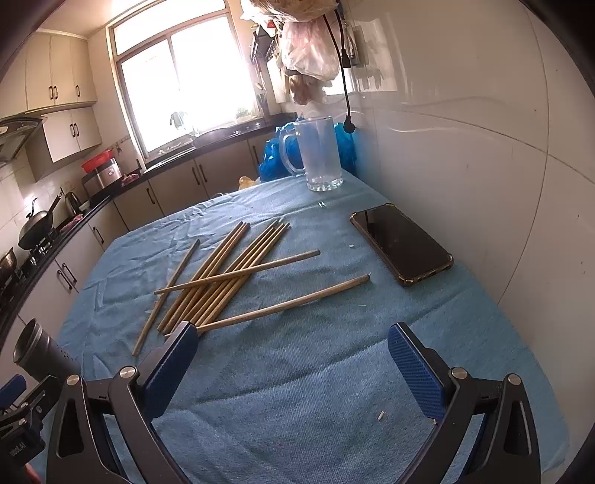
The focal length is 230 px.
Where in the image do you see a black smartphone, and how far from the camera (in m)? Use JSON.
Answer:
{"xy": [402, 244], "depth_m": 0.265}

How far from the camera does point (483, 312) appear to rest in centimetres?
16.7

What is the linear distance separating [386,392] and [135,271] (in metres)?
0.44

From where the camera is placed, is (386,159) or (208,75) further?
(208,75)

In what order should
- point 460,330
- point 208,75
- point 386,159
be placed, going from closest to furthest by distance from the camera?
point 460,330, point 386,159, point 208,75

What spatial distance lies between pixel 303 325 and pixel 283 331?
0.02 m

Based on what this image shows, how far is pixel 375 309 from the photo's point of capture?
0.21m

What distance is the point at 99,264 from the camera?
442mm

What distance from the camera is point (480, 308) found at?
0.565ft

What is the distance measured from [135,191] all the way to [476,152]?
5.729 feet

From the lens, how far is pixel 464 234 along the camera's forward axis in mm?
321

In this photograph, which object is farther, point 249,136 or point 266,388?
point 249,136

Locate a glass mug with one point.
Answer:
[320, 153]

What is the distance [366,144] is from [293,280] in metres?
0.52

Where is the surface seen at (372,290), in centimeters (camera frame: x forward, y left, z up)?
(23.1, -8.4, -3.6)

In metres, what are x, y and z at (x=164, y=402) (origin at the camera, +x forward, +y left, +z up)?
(0.065, 0.050, -0.057)

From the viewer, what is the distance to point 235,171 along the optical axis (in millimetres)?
1378

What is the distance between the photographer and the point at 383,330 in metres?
0.19

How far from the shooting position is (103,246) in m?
1.09
